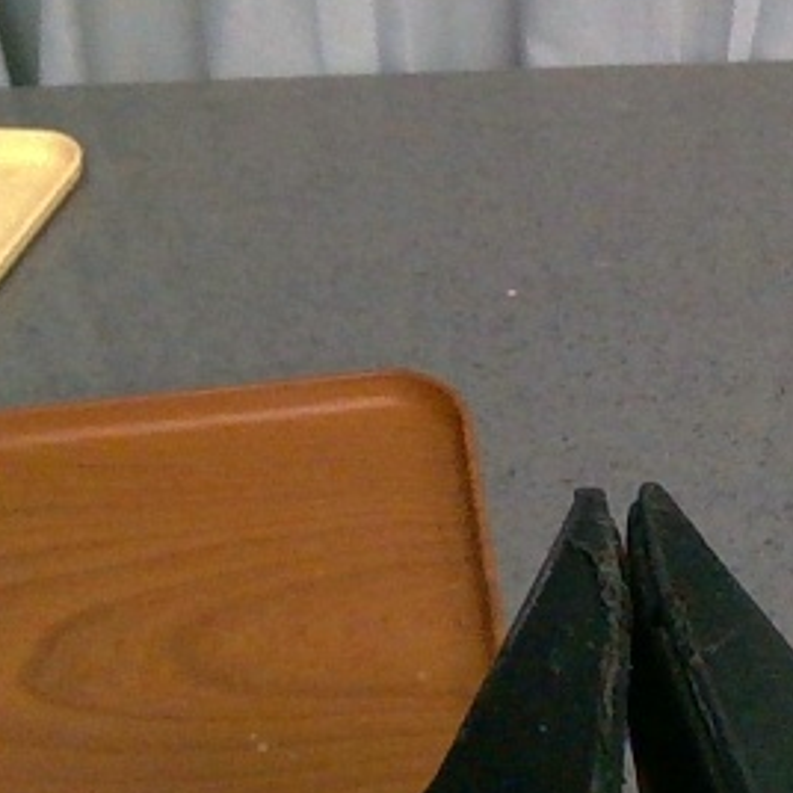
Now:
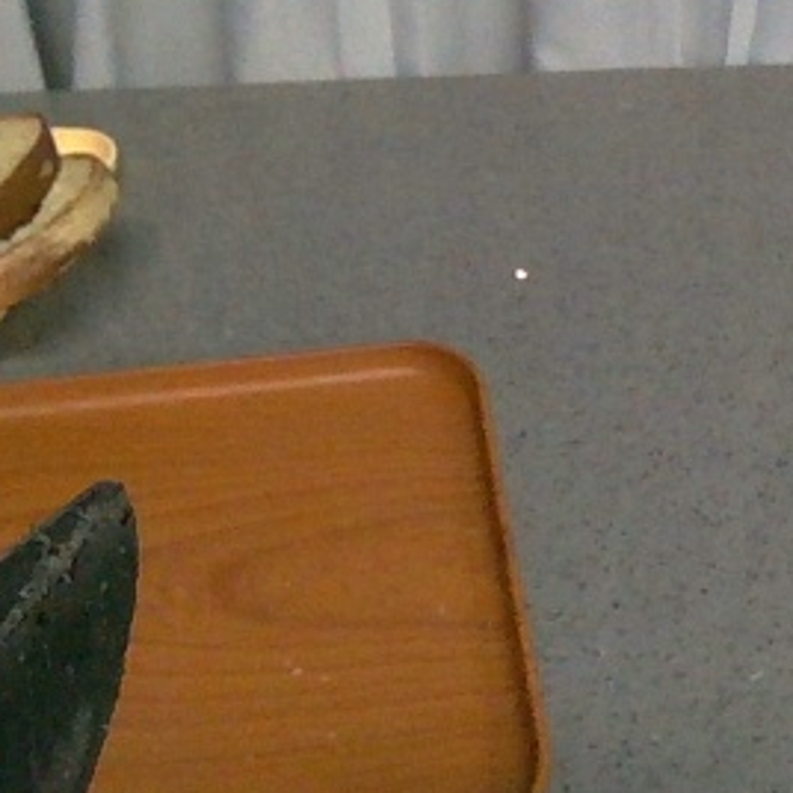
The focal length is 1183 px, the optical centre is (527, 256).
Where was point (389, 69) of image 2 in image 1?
[372, 64]
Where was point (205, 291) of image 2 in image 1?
[172, 310]
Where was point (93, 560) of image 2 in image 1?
on the gripper
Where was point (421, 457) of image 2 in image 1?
[401, 498]
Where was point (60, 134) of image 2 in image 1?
[22, 137]
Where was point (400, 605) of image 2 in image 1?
[376, 669]
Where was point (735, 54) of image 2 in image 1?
[737, 50]
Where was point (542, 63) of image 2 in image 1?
[534, 59]
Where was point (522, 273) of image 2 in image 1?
[511, 290]
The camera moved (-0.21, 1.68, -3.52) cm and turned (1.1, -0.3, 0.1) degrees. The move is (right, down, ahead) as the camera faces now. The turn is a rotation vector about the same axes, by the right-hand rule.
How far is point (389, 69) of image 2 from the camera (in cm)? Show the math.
In image 1: (372, 64)
Lens distortion: small
Without the rotation = (372, 64) rotated by (-1.1, 0.3, -0.1) degrees = (378, 88)
Shift in y = 88 - 69 = 19 px
Pixels from centre = 88 - 256 = -168 px
Depth = (focal length * move down - pixels from centre * move ahead) / shift = (1183 * 1.68 - (-168) * (-3.52)) / 19 = (1987.44 - 591.36) / 19 = 1396.08 / 19 = 73.5 cm
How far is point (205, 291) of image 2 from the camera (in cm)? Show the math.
In image 1: (172, 310)
Lens distortion: small
Without the rotation = (172, 310) rotated by (-1.1, 0.3, -0.1) degrees = (178, 333)
Shift in y = 333 - 291 = 42 px
Pixels from centre = 333 - 256 = 77 px
Depth = (focal length * move down - pixels from centre * move ahead) / shift = (1183 * 1.68 - 77 * (-3.52)) / 42 = (1987.44 - (-271.04)) / 42 = 2258.48 / 42 = 53.8 cm
